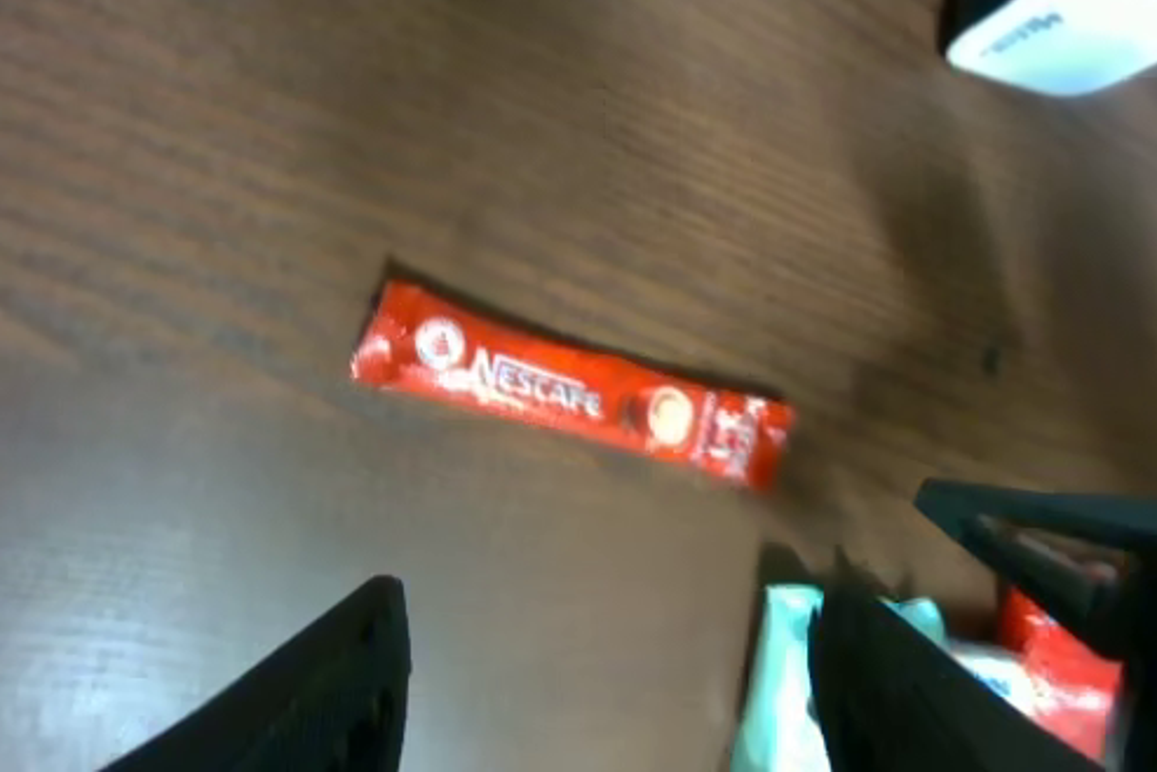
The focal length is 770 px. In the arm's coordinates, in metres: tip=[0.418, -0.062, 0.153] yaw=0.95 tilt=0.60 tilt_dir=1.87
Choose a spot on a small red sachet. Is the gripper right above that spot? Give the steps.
Small red sachet: at (440, 353)
Going straight down, the gripper lands at: (405, 458)
Offset right in the image ≈ 0.009 m
Offset up in the image ≈ 0.034 m
Image right, in the arm's axes = (cos(yaw), sin(yaw)) = (cos(0.95), sin(0.95)) = (0.582, 0.813)
Image up, in the arm's axes = (-sin(yaw), cos(yaw)) = (-0.813, 0.582)
Move = offset right × image right + offset up × image up = 0.009 × (0.582, 0.813) + 0.034 × (-0.813, 0.582) = (-0.022, 0.027) m
New position = tip + move = (0.418, -0.062) + (-0.022, 0.027) = (0.396, -0.035) m
Distance to move = √((-0.022)² + 0.027²) = 0.035 m
Lined up (within 0.02 m)? 0.035 ≥ 0.02, so no
